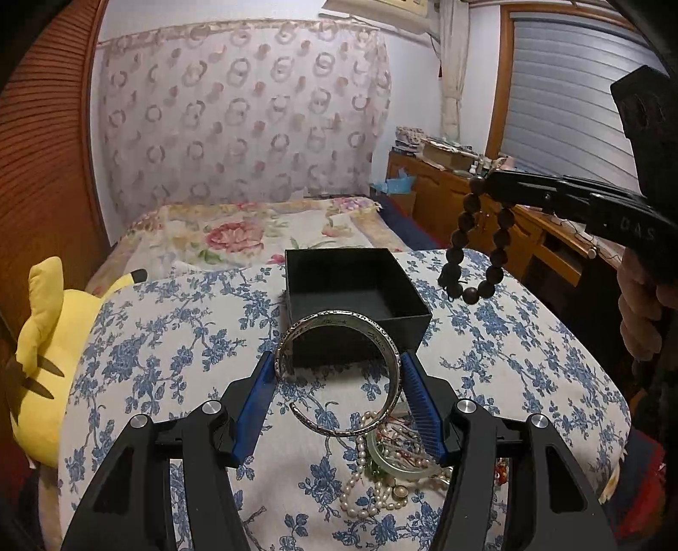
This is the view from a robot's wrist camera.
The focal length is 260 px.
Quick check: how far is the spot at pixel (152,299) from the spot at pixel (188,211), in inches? around 41.7 in
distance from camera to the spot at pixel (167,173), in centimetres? around 156.4 cm
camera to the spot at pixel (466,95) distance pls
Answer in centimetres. around 163.2 cm
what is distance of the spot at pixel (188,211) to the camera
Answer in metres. around 1.143 m
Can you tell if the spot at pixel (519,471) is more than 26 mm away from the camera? yes
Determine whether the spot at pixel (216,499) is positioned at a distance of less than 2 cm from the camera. no
